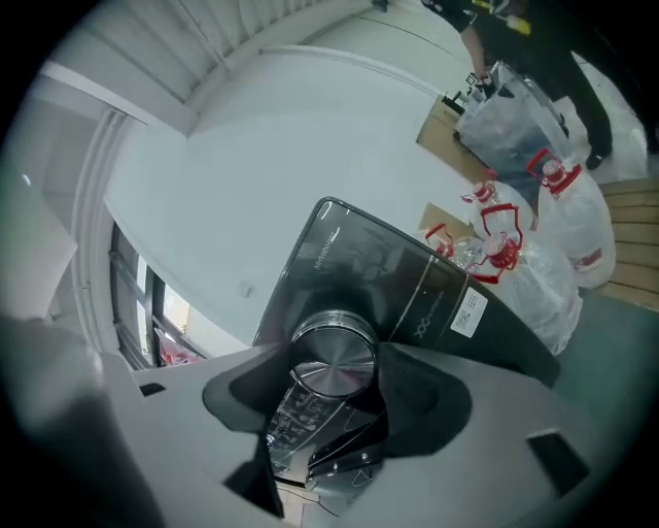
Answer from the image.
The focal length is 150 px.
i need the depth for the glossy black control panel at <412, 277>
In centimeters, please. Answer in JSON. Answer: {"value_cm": 10.9}
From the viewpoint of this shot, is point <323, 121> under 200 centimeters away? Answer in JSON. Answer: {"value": true}
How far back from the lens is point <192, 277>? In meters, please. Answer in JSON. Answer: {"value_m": 0.952}
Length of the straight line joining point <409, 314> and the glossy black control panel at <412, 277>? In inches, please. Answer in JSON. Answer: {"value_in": 1.1}
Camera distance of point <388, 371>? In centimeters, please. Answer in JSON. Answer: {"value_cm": 7.8}
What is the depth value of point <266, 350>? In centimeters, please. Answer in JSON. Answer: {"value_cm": 7.4}
